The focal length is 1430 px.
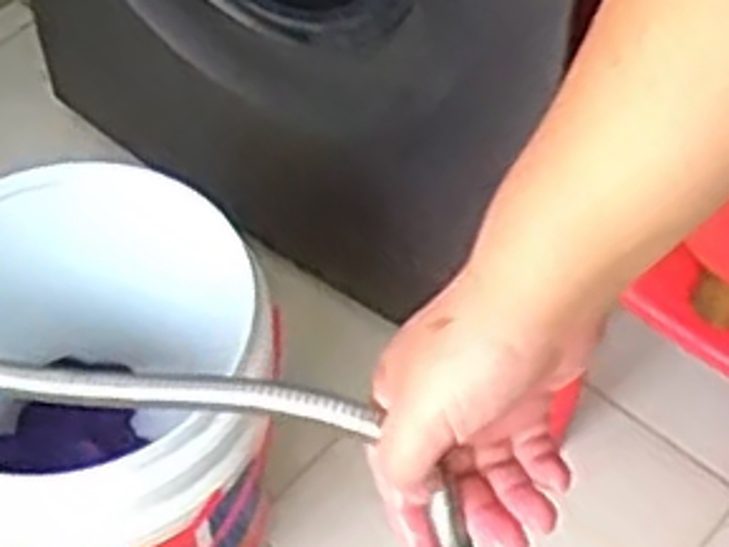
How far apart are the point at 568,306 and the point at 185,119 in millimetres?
848

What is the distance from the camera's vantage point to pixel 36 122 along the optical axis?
5.199 feet

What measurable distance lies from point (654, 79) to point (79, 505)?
0.601 meters

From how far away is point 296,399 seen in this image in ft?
1.793

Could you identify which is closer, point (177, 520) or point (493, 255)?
point (493, 255)

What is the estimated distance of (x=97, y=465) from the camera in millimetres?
903

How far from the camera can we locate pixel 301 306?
130.3cm

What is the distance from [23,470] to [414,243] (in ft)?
1.192

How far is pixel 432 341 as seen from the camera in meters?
0.506

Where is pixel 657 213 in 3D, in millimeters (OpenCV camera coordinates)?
(97, -20, 470)

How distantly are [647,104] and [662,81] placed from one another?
0.033ft

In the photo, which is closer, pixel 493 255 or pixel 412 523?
pixel 493 255

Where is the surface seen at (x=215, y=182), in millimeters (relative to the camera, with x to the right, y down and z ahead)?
(-137, -84, 1328)

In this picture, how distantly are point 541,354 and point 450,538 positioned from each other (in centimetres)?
9.1

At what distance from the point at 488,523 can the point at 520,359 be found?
0.267 ft

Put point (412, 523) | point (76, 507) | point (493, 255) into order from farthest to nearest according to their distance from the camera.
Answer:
point (76, 507) → point (412, 523) → point (493, 255)

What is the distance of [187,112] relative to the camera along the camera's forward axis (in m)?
1.292

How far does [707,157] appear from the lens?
450 millimetres

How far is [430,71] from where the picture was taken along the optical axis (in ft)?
3.398

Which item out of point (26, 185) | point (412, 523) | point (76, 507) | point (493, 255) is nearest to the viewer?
point (493, 255)

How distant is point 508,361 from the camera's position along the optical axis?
19.71 inches

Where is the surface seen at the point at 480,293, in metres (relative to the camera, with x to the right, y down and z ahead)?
(0.041, 0.007, 0.499)
